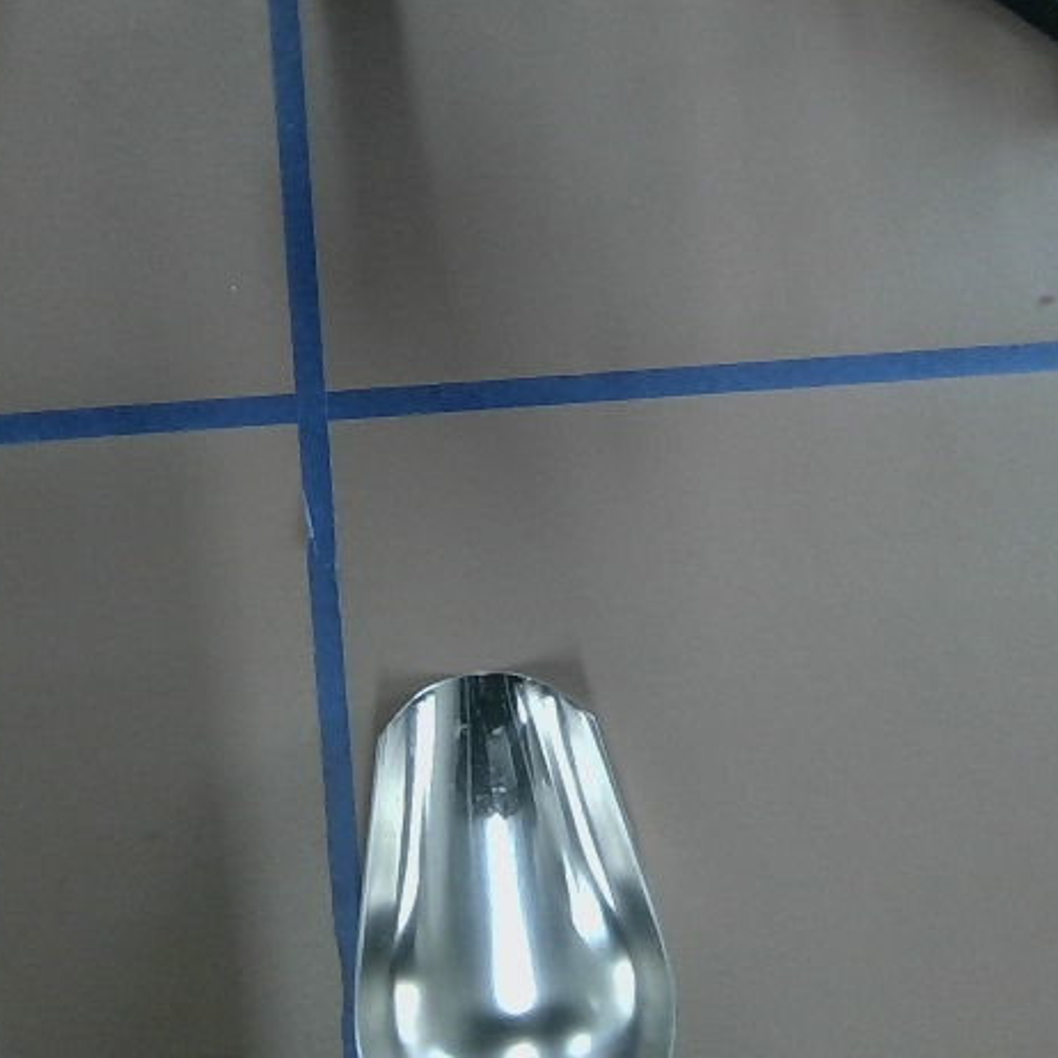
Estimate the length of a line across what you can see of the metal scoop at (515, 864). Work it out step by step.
Physical span ≈ 9.1 cm
Edges: (362, 864), (640, 864)
Span in pixels = 640 - 362 = 278 px
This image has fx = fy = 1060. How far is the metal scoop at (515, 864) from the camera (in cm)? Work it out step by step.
Depth = focal length · physical span / span in pixels = 1060 · 9.1 / 278 = 34.7 cm
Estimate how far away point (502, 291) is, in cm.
36.0
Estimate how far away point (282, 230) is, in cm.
35.5
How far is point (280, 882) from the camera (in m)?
0.354
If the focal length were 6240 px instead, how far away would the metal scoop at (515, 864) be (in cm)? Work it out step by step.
Depth = focal length · physical span / span in pixels = 6240 · 9.1 / 278 = 204.3 cm
